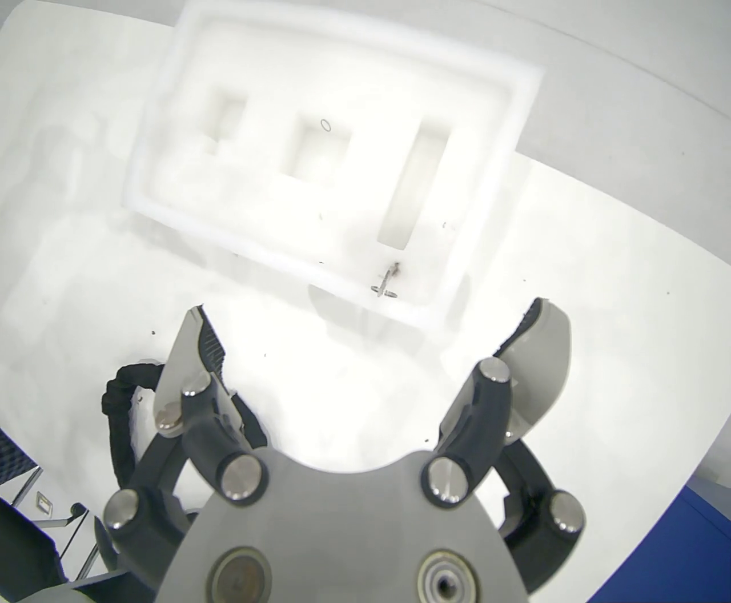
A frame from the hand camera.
Q1. What's the range from the camera to the key at [389, 274] (inches)? A rough figure will do. Write numbers in words.
A1. Nine inches.

Q2. Is point [389, 342] more than 19 inches from where the picture was taken? Write 1 for yes and 0 for no.
A2. 0

Q3. I'd like to know which is nearer the camera: point [128, 557] or point [468, 229].
A3. Point [128, 557].

Q4. Distance, point [627, 31] to the key at [389, 274] (inches)? A rough figure will do. Write numbers in words.
A4. Forty-seven inches.

Q5. What is the true 3D distance from point [468, 229] to point [253, 345] (inches)? A rough figure will do. Write numbers in words.
A5. Nine inches.

Q6. For point [627, 31] and point [253, 345], whose distance to the camera is larger?
A6. Point [627, 31].

Q7. i need the depth for point [329, 427]
(in inches) A rough figure will do. Write numbers in words.
A7. Eleven inches.

